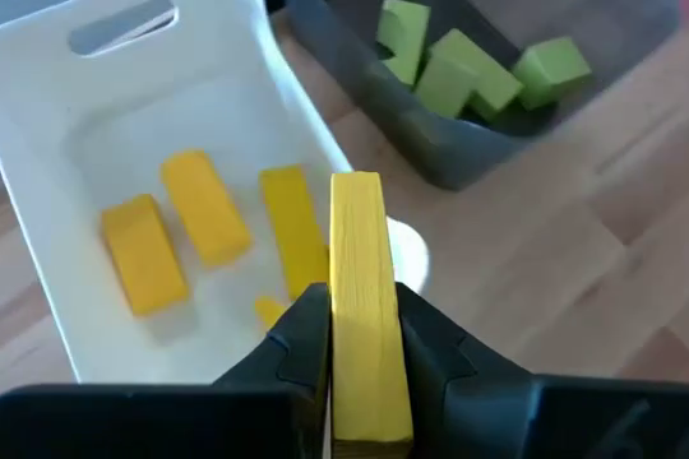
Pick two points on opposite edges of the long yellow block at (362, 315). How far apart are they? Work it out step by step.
True size ≈ 1.4 cm
Opposite edges: (332, 316), (399, 315)
Size in pixels = √((399 - 332)² + (316 - 315)²) = 67 px
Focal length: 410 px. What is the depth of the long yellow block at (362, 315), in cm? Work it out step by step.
Depth = focal length · true size / size in pixels = 410 · 1.4 / 67 = 8.6 cm
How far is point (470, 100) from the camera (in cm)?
26.7
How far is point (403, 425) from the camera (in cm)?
7.2
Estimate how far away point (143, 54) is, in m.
0.237
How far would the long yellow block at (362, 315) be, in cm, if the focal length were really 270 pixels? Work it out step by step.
Depth = focal length · true size / size in pixels = 270 · 1.4 / 67 = 5.6 cm
